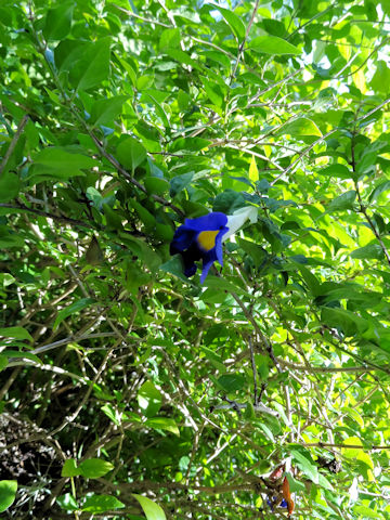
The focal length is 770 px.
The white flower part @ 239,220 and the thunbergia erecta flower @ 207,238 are 0.034 m apart.
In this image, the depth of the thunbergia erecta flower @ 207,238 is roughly 0.451 m.
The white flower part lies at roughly 0.476 m from the camera.
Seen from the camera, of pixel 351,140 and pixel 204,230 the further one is pixel 351,140.
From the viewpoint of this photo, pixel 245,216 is 0.479 m away.
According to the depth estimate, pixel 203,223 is 0.453 m from the camera.
